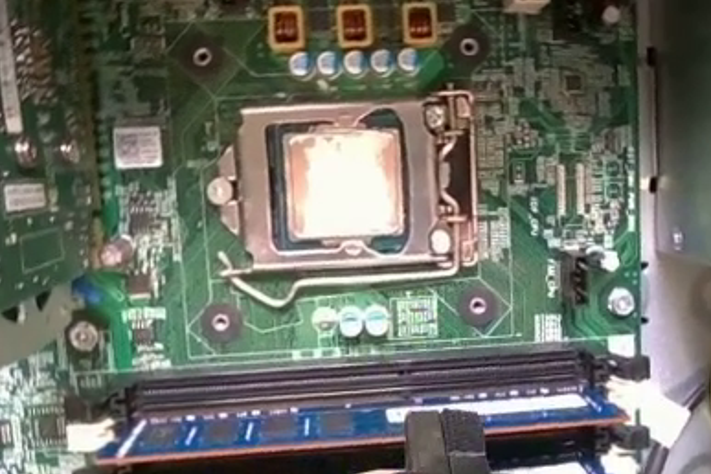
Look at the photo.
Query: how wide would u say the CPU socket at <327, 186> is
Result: My estimate is 4.7 centimeters.
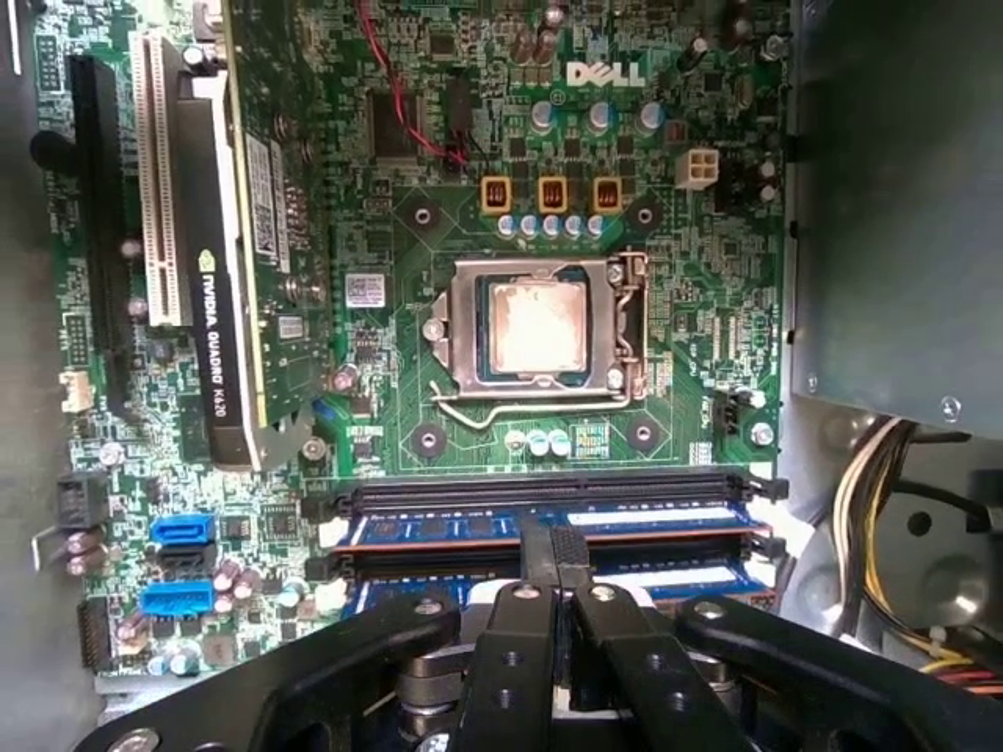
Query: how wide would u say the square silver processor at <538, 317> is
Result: My estimate is 3.2 centimeters.
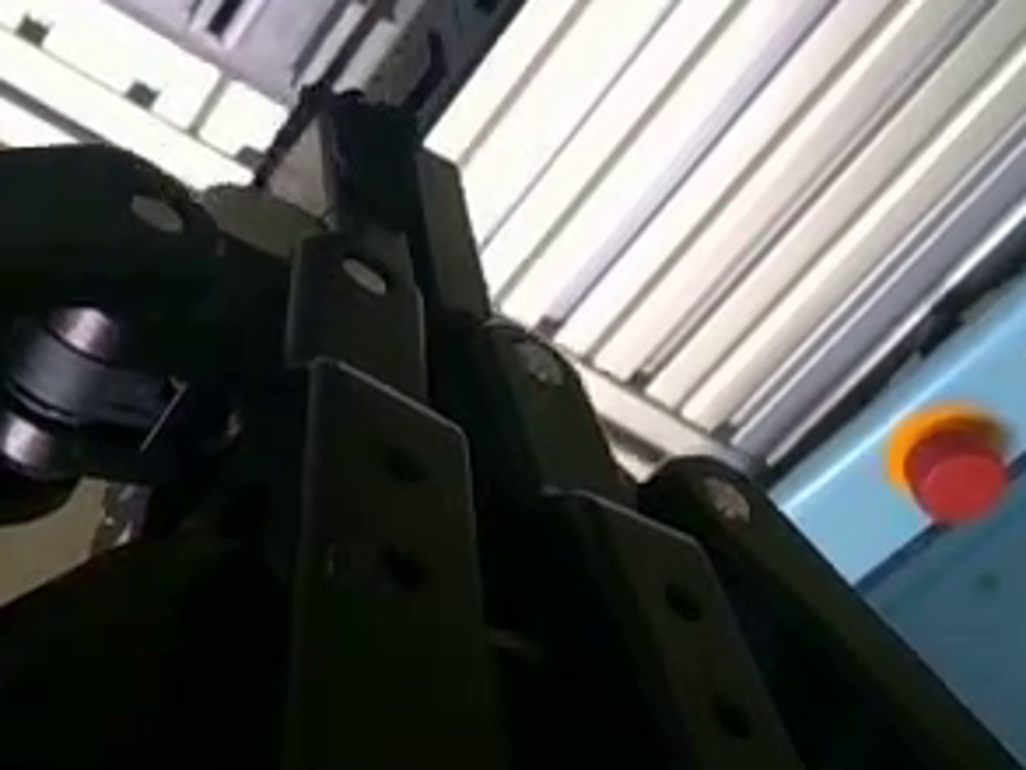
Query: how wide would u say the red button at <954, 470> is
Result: My estimate is 2.9 centimeters.
